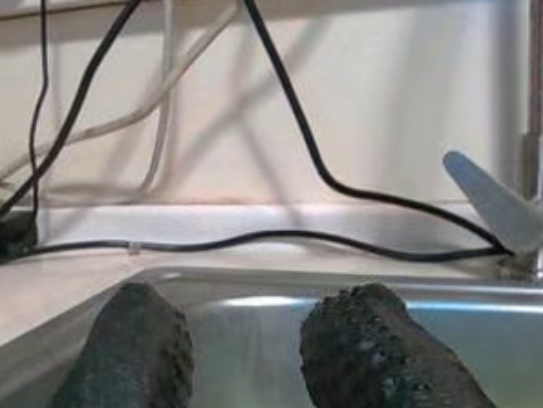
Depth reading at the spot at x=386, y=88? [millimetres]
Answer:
roughly 526 mm
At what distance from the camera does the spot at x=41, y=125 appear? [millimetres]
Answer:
roughly 609 mm
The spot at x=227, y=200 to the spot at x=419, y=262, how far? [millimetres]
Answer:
roughly 161 mm
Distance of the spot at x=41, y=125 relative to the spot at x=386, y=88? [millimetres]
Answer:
roughly 287 mm
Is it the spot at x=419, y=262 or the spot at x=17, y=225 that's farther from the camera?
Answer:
the spot at x=17, y=225
